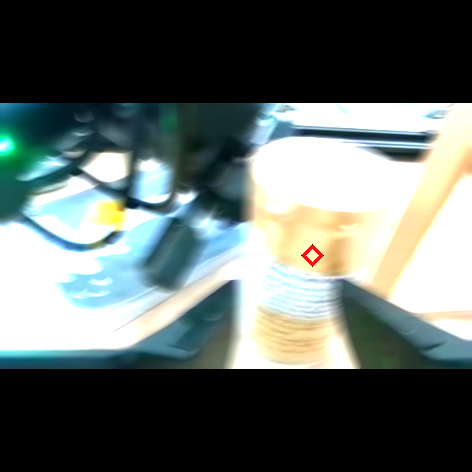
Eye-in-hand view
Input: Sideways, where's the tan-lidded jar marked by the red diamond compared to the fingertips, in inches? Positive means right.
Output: +0.3
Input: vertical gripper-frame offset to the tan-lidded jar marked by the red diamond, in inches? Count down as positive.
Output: -0.6
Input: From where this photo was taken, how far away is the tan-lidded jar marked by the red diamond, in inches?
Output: 4.3
